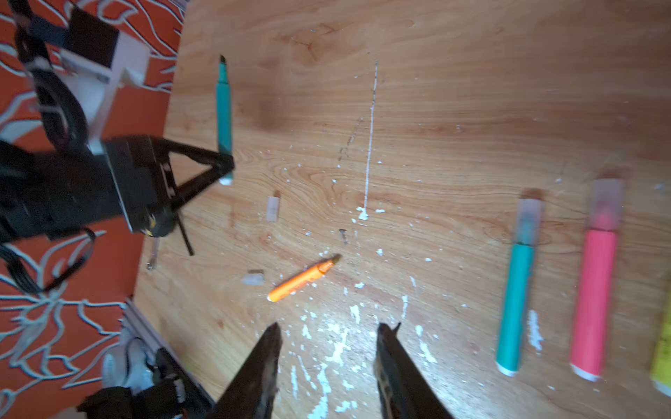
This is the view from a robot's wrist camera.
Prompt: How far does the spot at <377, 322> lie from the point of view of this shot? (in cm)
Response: Somewhere near 26 cm.

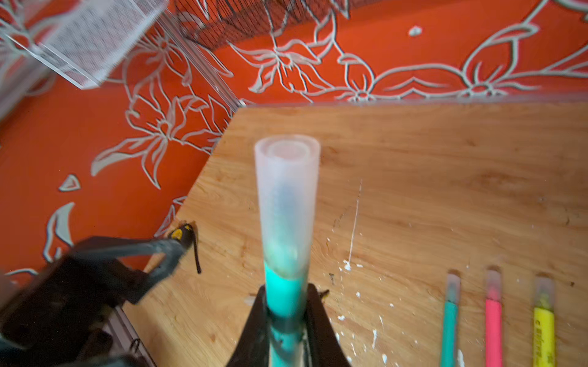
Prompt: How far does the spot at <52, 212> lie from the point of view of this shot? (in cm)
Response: Somewhere near 49 cm.

